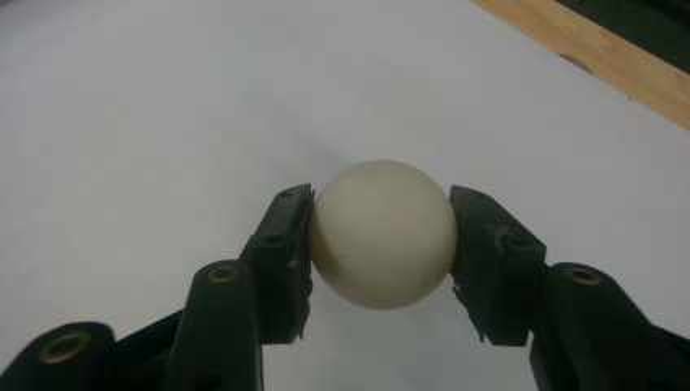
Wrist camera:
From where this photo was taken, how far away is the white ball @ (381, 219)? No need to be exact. 0.08 m.
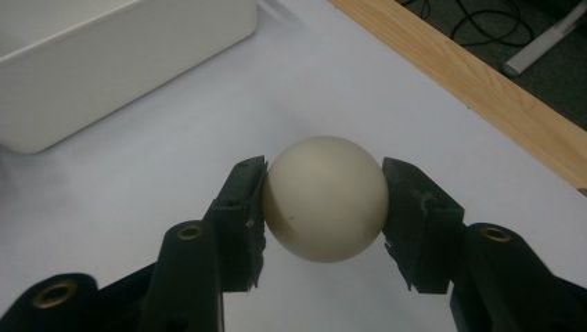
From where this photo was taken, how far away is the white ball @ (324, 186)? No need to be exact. 0.09 m.
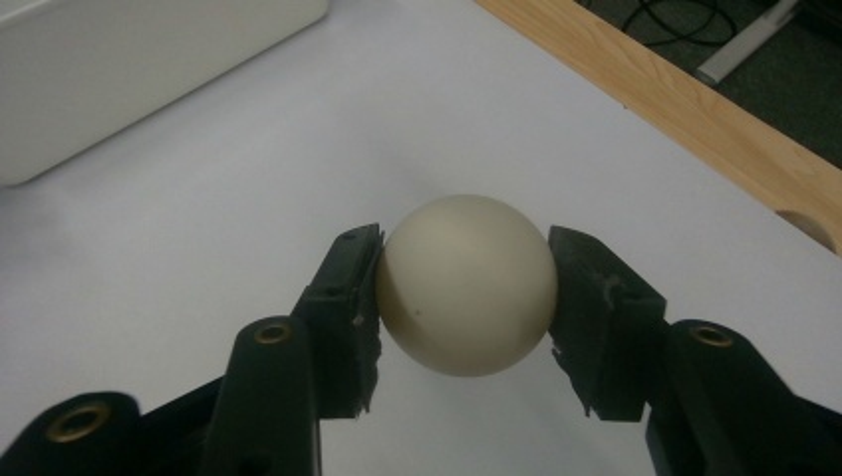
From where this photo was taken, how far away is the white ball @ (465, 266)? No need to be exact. 0.09 m.
